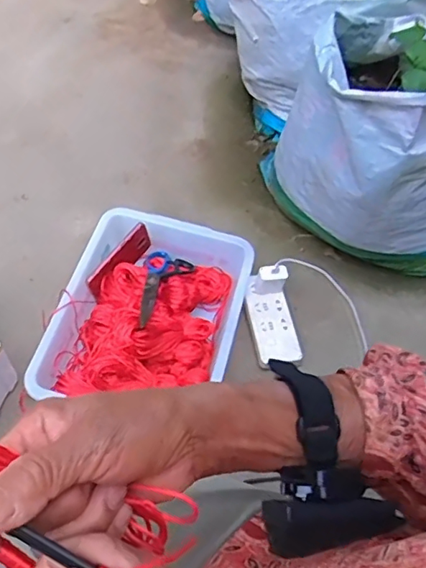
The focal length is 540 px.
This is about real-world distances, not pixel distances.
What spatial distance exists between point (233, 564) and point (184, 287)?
1.990 feet

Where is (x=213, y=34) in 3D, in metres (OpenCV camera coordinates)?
(-0.002, -0.707, 1.588)

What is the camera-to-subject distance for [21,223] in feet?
3.778

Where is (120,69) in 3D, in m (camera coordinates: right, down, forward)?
(-0.259, -0.589, 1.520)

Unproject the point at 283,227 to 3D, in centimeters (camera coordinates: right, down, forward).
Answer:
(15.3, -12.3, 122.1)

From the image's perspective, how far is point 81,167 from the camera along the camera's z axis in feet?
4.073

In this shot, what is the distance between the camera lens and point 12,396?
35.99 inches

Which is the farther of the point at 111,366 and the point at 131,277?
the point at 131,277

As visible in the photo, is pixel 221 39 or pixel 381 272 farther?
pixel 221 39

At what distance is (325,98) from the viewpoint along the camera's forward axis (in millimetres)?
974

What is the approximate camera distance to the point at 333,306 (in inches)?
41.36

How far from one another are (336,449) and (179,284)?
2.159 feet

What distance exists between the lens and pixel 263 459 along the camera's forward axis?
312 millimetres

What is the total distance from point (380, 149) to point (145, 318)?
46.6 cm

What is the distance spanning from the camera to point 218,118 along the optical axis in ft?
4.527

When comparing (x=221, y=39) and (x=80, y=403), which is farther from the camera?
(x=221, y=39)

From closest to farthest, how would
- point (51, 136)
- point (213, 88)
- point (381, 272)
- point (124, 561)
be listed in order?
1. point (124, 561)
2. point (381, 272)
3. point (51, 136)
4. point (213, 88)

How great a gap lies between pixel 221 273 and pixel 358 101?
0.398 m

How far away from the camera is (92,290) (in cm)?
100.5

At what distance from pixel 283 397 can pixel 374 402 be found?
0.193ft

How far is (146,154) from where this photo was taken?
129.6 cm

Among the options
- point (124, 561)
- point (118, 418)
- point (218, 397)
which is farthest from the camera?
point (218, 397)

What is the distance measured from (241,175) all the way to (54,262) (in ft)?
1.603
